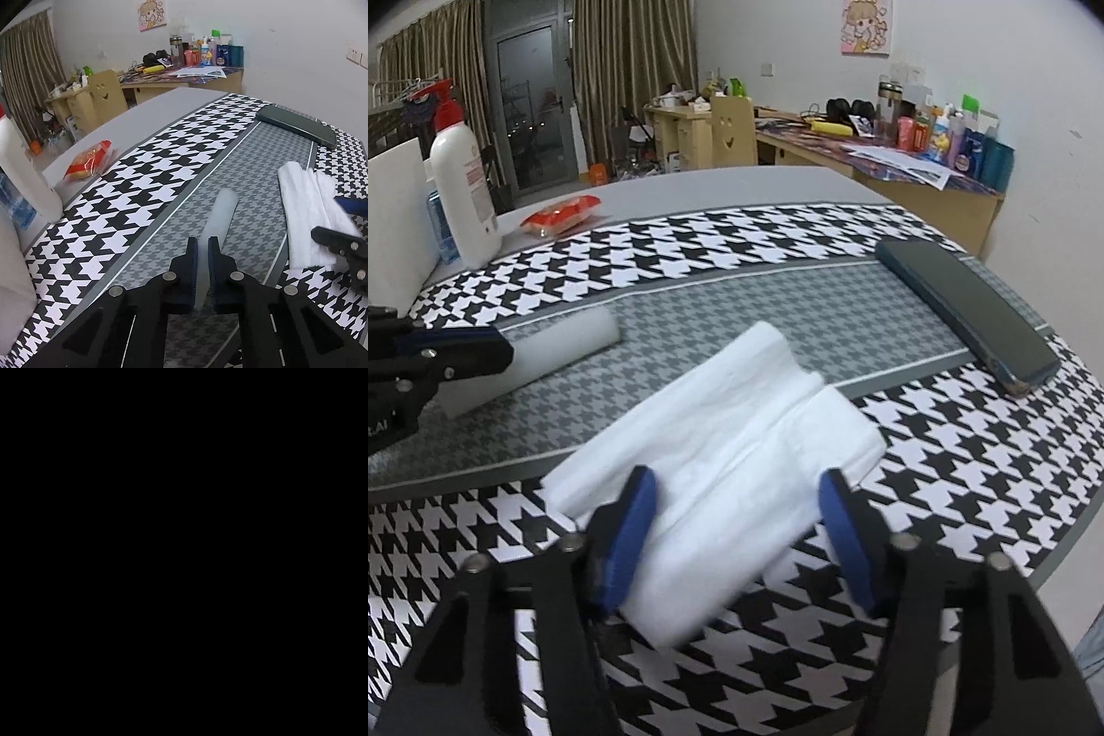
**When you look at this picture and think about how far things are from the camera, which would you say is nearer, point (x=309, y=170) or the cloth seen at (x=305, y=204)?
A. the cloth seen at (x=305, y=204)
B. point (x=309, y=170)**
A

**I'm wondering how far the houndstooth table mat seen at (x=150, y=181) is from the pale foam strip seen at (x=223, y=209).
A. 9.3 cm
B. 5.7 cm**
A

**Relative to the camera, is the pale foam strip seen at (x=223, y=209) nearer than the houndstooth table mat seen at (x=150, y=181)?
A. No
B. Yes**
B

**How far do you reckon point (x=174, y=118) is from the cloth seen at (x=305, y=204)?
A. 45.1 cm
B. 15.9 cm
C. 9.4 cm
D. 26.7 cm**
D

